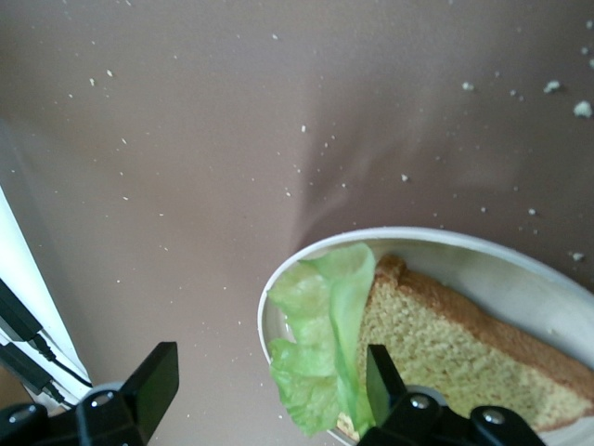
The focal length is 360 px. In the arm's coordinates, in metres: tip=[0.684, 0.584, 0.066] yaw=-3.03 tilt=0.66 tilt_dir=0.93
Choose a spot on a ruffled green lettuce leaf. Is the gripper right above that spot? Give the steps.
Ruffled green lettuce leaf: at (320, 353)
Spot straight below the gripper: (298, 320)
Offset right in the picture ≈ 0.015 m
Offset up in the picture ≈ -0.013 m
Picture right, in the arm's axes = (cos(yaw), sin(yaw)) = (cos(-3.03), sin(-3.03)) = (-0.994, -0.111)
Picture up, in the arm's axes = (-sin(yaw), cos(yaw)) = (0.111, -0.994)
Move = offset right * picture right + offset up * picture up = 0.015 * (-0.994, -0.111) + (-0.013) * (0.111, -0.994) = (-0.016, 0.011) m
Goal = tip + move = (0.684, 0.584) + (-0.016, 0.011) = (0.668, 0.595) m
Length of the move = sqrt((-0.016)^2 + 0.011^2) = 0.019 m
Lined up (within 0.02 m)? 0.019 < 0.02, so yes
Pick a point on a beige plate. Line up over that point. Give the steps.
Beige plate: at (483, 265)
Spot straight below the gripper: (298, 320)
Offset right in the picture ≈ 0.074 m
Offset up in the picture ≈ 0.040 m
Picture right, in the arm's axes = (cos(yaw), sin(yaw)) = (cos(-3.03), sin(-3.03)) = (-0.994, -0.111)
Picture up, in the arm's axes = (-sin(yaw), cos(yaw)) = (0.111, -0.994)
Move = offset right * picture right + offset up * picture up = 0.074 * (-0.994, -0.111) + 0.040 * (0.111, -0.994) = (-0.069, -0.048) m
Goal = tip + move = (0.684, 0.584) + (-0.069, -0.048) = (0.615, 0.536) m
Length of the move = sqrt((-0.069)^2 + (-0.048)^2) = 0.084 m
Lined up before the move (within 0.02 m)? 0.084 >= 0.02, so no
